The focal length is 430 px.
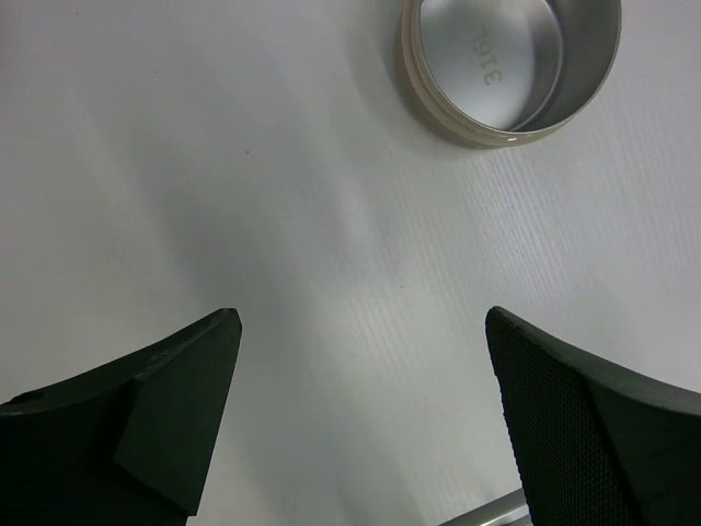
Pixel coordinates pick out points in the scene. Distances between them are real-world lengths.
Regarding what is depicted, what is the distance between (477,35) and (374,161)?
9.9cm

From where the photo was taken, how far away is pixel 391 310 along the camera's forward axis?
0.939 feet

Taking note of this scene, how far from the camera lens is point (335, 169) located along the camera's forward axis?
0.269 m

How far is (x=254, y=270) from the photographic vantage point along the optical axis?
0.273 meters

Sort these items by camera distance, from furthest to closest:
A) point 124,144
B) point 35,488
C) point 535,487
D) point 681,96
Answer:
point 681,96 > point 124,144 > point 535,487 > point 35,488

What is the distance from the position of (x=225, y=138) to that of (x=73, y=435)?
0.222m

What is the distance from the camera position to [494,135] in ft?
0.747

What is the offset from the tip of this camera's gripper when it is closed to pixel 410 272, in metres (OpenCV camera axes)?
(0.035, -0.013, 0.134)

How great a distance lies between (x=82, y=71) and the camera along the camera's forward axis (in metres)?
0.246

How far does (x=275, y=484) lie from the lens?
0.296 meters

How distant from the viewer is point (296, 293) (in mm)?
278

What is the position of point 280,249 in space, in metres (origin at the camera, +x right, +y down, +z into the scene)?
(-0.048, -0.009, 0.273)

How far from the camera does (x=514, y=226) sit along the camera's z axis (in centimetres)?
28.6

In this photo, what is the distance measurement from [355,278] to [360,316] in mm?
25

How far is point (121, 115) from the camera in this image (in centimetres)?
25.2

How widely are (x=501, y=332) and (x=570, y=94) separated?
0.614 ft

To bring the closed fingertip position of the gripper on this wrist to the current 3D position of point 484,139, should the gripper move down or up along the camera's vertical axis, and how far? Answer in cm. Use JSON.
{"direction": "up", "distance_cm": 8.8}

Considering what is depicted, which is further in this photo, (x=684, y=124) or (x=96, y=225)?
(x=684, y=124)

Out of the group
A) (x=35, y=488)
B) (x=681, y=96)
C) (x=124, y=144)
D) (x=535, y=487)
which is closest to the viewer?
(x=35, y=488)

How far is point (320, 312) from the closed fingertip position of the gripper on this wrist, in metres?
0.135

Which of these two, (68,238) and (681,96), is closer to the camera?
(68,238)

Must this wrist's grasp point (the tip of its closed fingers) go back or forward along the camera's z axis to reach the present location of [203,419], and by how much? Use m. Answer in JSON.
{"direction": "back", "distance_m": 0.032}

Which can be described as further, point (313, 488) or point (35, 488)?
point (313, 488)

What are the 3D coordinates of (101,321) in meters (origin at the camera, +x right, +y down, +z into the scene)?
(-0.161, 0.037, 0.268)

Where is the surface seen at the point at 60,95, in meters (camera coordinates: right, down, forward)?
(-0.173, -0.098, 0.247)

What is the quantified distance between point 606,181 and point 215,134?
0.846 feet

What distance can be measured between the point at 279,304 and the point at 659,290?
0.883 ft
